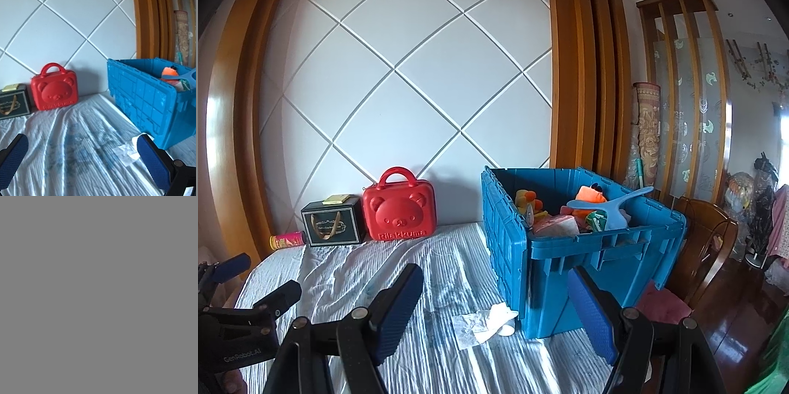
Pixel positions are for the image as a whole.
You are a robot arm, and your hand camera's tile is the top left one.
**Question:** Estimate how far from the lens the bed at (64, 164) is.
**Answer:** Roughly 45.5cm from the viewpoint.

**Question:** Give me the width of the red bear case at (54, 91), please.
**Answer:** I'd say 28.4cm.

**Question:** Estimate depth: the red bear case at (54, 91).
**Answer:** The depth is 77.3cm.

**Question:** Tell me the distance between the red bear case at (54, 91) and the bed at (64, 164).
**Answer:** approx 44.0cm

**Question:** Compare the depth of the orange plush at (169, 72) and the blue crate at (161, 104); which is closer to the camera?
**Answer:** the blue crate

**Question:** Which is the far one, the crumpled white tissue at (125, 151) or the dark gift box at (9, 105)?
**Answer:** The dark gift box, by depth.

